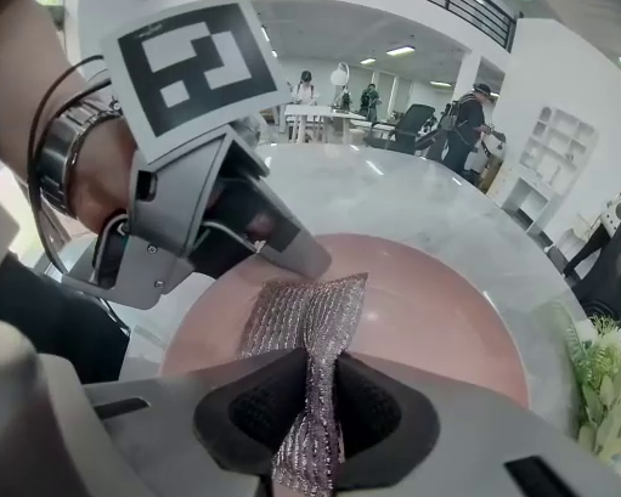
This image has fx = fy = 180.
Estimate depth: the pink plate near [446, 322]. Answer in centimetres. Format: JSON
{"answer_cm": 13.5}
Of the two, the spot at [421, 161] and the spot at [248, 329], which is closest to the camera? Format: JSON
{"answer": "spot at [248, 329]"}
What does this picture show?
A gripper pinches a shiny, silvery-pink piece of ribbed material over a round pink surface on a pale table, with a second hand-held gripper reaching in and people in the room behind.
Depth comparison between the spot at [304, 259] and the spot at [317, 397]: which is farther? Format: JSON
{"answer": "spot at [304, 259]"}
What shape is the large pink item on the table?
Round
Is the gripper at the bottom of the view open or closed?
Closed on the material
